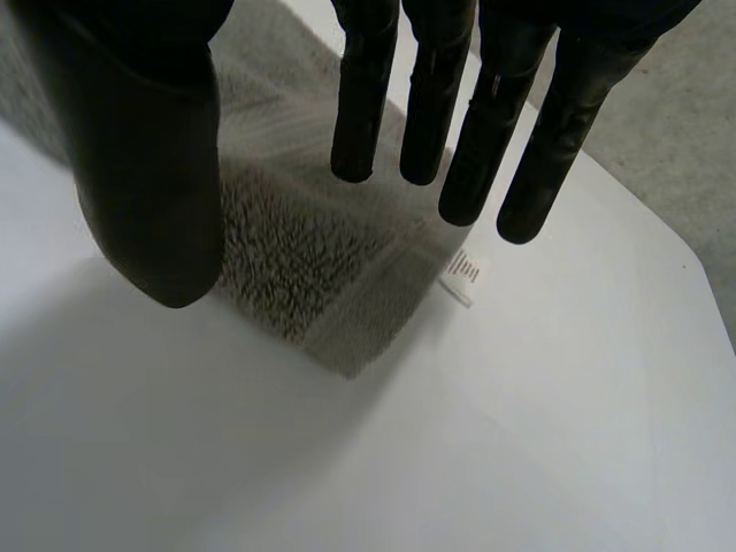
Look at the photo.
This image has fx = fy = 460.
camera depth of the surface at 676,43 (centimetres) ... 51.6
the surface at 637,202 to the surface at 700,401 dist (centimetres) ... 35.1
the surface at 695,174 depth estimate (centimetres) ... 56.5
